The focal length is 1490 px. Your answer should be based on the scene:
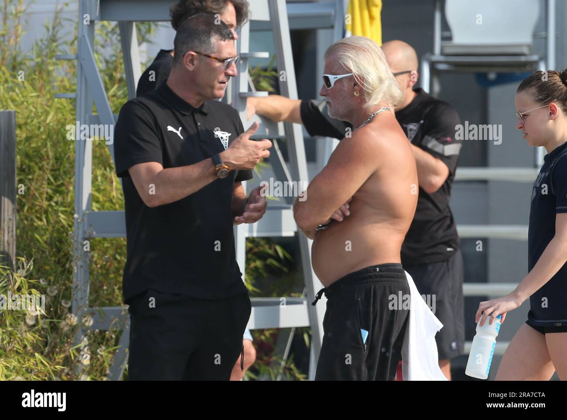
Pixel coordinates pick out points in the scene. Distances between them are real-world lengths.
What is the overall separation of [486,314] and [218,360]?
1053mm

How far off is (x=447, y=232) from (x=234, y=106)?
142 centimetres

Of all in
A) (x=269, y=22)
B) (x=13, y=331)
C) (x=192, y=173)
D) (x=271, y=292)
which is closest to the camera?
(x=192, y=173)

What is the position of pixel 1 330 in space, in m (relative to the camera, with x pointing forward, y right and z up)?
(7.09, -1.35, -0.58)

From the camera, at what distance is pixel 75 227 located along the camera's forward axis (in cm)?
749

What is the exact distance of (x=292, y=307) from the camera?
7238 millimetres

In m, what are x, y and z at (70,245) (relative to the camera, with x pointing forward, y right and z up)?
(7.75, -1.11, -0.19)

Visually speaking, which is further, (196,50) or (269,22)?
(269,22)

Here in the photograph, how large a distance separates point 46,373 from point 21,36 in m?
4.86

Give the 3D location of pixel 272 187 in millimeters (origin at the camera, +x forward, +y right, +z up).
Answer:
(8336, -60, 128)

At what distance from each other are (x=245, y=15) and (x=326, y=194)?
5.70ft

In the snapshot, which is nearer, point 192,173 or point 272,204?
point 192,173

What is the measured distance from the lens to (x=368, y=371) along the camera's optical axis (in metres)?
5.21

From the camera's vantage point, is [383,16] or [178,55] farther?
[383,16]

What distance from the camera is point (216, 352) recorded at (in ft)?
18.2

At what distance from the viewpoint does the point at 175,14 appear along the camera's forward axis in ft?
21.4

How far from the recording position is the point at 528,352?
5.70 metres

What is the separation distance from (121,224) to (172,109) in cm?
177

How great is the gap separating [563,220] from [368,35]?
309 centimetres

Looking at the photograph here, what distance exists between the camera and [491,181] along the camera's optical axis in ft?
37.2

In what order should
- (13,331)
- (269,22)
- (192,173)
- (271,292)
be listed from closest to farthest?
(192,173), (13,331), (269,22), (271,292)

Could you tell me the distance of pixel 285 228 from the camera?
23.9 ft

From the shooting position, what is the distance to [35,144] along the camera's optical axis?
928 cm
